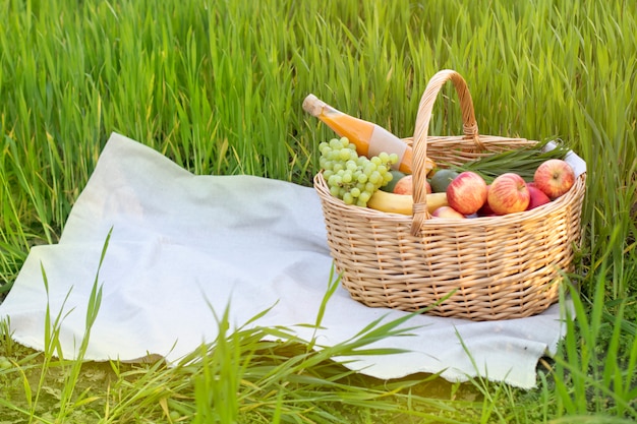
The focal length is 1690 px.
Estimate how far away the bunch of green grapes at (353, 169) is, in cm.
308.1
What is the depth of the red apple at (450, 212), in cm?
304.3
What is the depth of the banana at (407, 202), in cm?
308.4
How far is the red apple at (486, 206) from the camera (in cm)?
308.3
